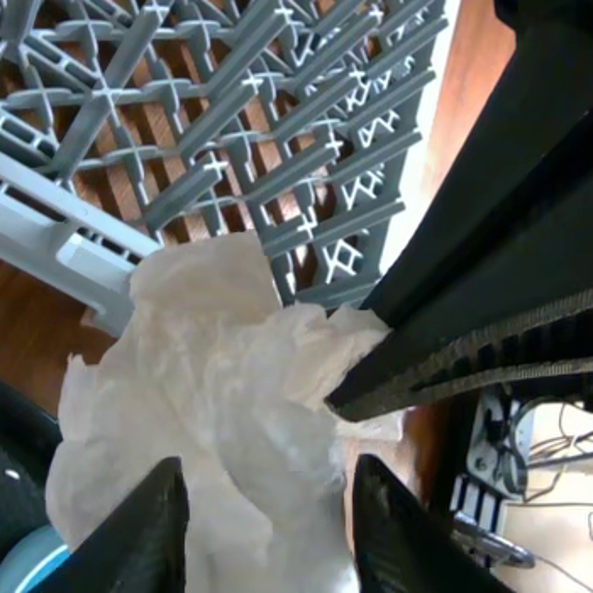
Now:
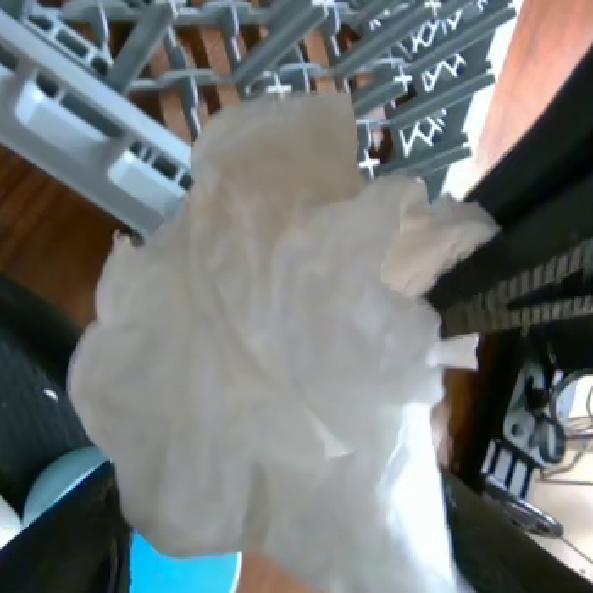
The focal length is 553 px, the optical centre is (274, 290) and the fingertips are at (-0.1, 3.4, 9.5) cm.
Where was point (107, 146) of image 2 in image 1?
[55, 230]
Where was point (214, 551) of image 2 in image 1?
out of view
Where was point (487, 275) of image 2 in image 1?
[381, 373]
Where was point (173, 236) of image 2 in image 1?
[122, 352]
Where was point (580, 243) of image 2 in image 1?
[449, 343]
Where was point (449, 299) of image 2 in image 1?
[356, 392]
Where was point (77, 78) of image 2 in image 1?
[18, 175]
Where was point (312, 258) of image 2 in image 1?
[233, 376]
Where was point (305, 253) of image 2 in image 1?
[227, 371]
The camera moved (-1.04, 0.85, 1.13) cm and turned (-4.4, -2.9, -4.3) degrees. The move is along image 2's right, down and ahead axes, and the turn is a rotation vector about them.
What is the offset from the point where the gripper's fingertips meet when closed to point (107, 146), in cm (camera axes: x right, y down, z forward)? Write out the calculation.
In image 1: (55, 230)
Lens distortion: small
With the camera's turn undone = (55, 230) rotated by (4.4, 2.9, 4.3) degrees = (91, 173)
Shift in y = 173 − 146 = 27 px
Pixels from centre = 173 − 290 = -117 px
Depth = (focal length × move down − pixels from centre × move ahead) ÷ shift = (553 × 0.85 − (-117) × 1.13) ÷ 27 = (470.05 − (-132.21)) ÷ 27 = 602.26 ÷ 27 = 22.3 cm
Right of the camera = (x − centre x) × depth ÷ focal length = (107 − 274) × 22.3 ÷ 553 = -6.7 cm
Down from the camera = (y − centre y) × depth ÷ focal length = (146 − 290) × 22.3 ÷ 553 = -5.8 cm
Offset = (right, down, depth) − fingertips = (-6.7, -5.8, 22.3) − (-0.1, 3.4, 9.5) = (-6.6, -9.2, 12.8) cm
Between the fingers? no
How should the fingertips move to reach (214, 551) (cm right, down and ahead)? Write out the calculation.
In image 1: out of view, so can't triangulate
Depth ≈ 7.5 cm
Right of the camera = (x − centre x) × depth ÷ focal length = (214 − 274) × 7.5 ÷ 553 = -0.8 cm
Down from the camera = (y − centre y) × depth ÷ focal length = (551 − 290) × 7.5 ÷ 553 = 3.5 cm
Offset = (right, down, depth) − fingertips = (-0.8, 3.5, 7.5) − (-0.1, 3.4, 9.5) = (-0.7, 0.1, -2.0) cm
Between the fingers? yes
